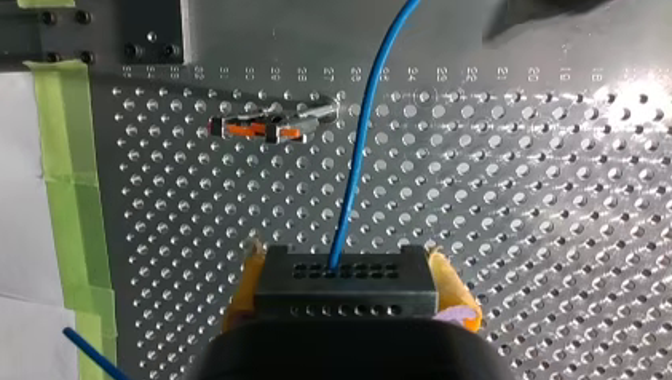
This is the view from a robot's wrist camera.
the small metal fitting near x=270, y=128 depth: 0.20 meters
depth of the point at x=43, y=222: 0.42 meters
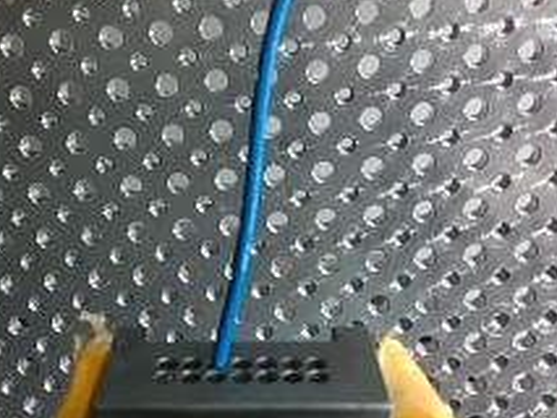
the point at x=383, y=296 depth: 0.34 meters
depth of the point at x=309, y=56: 0.31 meters
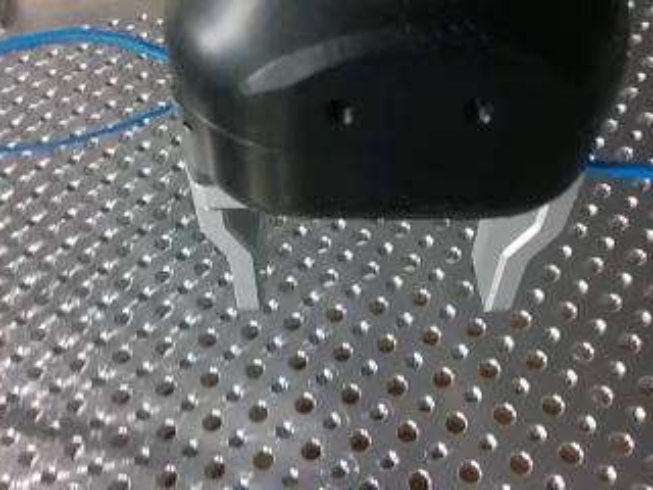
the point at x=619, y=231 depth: 0.29 meters
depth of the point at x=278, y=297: 0.29 meters
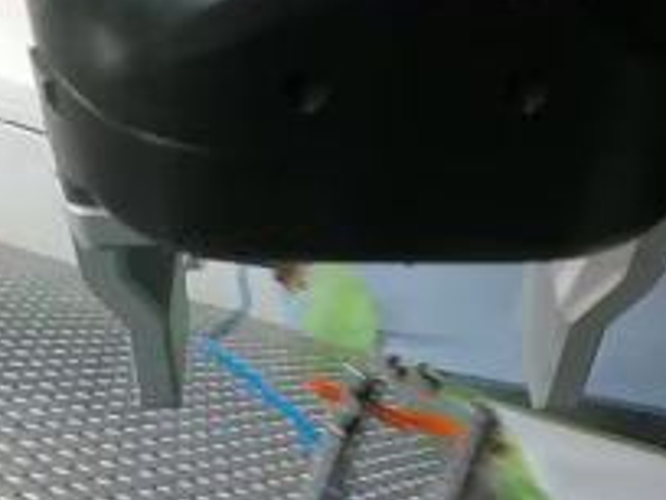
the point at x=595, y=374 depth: 0.94 meters
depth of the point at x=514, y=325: 1.02 meters
